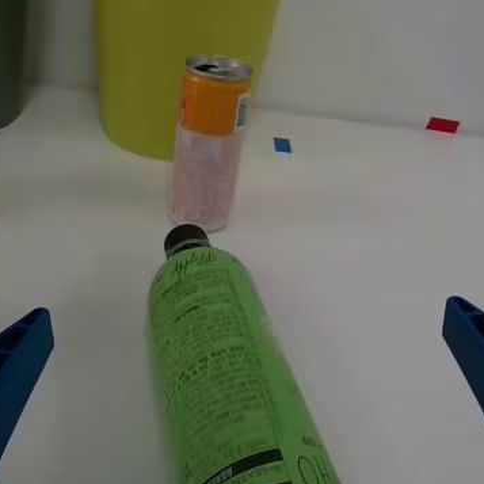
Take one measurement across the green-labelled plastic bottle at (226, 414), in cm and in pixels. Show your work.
Real span ≈ 6.3 cm
Edges: (165, 427), (303, 399)
Span in pixels = sqrt((303 - 165)^2 + (427 - 399)^2) = 141 px
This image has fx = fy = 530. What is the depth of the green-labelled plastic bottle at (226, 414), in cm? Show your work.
Distance from the camera = focal length * real span / span in pixels = 530 * 6.3 / 141 = 23.7 cm
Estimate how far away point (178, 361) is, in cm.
25.0
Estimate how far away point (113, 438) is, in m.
0.264
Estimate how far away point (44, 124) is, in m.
0.569
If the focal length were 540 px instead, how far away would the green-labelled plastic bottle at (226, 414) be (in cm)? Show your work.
Distance from the camera = focal length * real span / span in pixels = 540 * 6.3 / 141 = 24.1 cm
